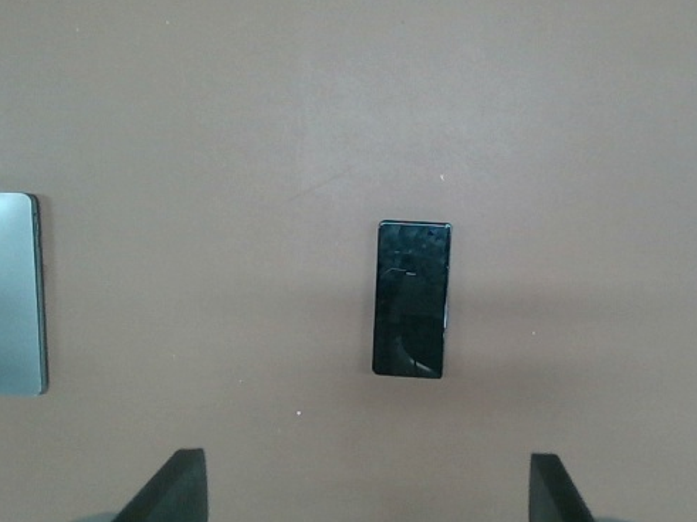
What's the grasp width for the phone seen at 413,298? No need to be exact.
7 centimetres
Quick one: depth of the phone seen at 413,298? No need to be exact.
55 centimetres
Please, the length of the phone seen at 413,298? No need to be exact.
16 centimetres
